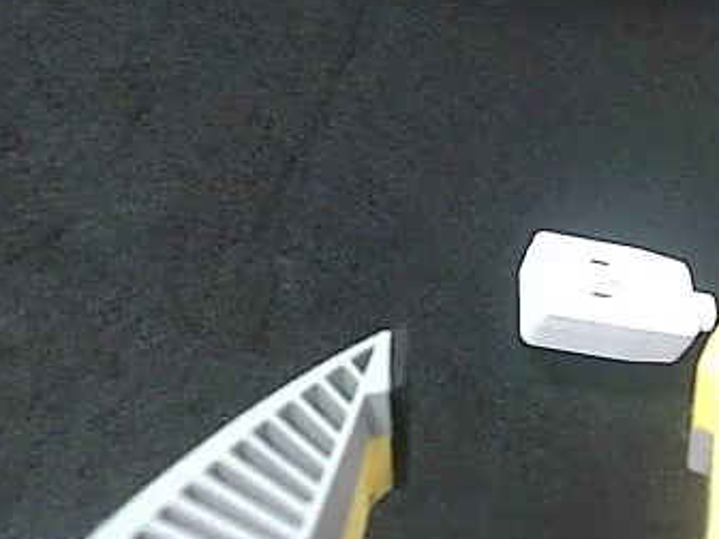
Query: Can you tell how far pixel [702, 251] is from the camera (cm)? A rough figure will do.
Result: 31 centimetres
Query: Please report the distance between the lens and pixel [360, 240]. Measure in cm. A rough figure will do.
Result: 29 centimetres
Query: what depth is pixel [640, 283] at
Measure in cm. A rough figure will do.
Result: 27 centimetres
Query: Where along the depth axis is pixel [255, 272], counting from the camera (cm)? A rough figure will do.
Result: 28 centimetres
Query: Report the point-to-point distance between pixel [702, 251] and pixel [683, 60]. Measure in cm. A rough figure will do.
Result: 9 centimetres
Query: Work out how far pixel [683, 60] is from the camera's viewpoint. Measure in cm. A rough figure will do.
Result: 36 centimetres
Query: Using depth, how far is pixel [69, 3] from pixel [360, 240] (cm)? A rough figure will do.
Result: 13 centimetres
